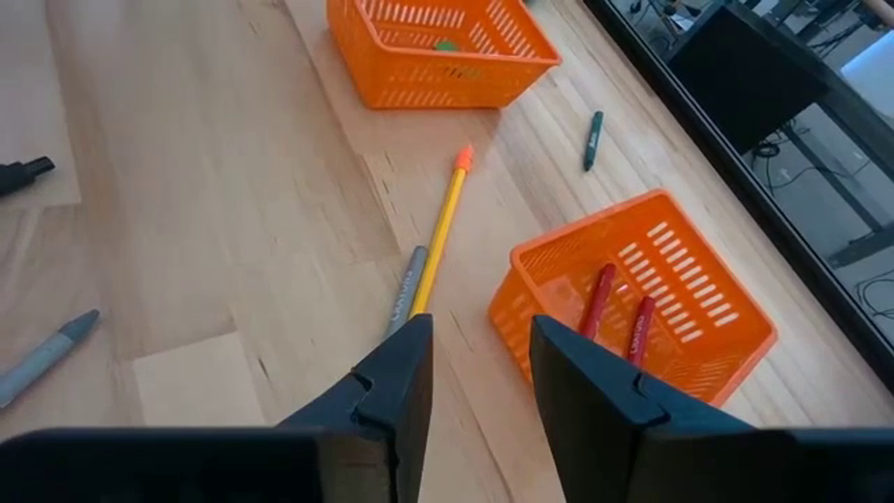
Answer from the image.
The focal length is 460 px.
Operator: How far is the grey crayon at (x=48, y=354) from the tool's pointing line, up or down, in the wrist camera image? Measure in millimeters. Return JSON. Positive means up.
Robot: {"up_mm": -36}
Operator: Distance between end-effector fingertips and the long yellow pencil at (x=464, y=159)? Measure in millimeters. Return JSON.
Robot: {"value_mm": 215}
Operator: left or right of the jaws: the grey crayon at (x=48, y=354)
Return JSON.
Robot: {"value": "left"}
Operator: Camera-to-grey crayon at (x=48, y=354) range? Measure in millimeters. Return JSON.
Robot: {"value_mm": 165}
